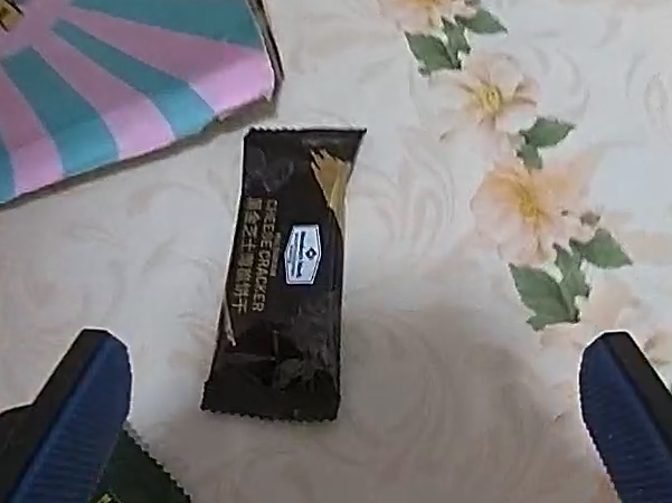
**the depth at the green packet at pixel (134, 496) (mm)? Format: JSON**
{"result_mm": 174}

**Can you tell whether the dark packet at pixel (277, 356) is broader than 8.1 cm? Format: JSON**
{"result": false}

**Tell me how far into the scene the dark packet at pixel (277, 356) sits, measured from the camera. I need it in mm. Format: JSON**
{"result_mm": 191}

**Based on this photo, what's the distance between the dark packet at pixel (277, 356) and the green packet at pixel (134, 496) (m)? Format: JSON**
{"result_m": 0.060}

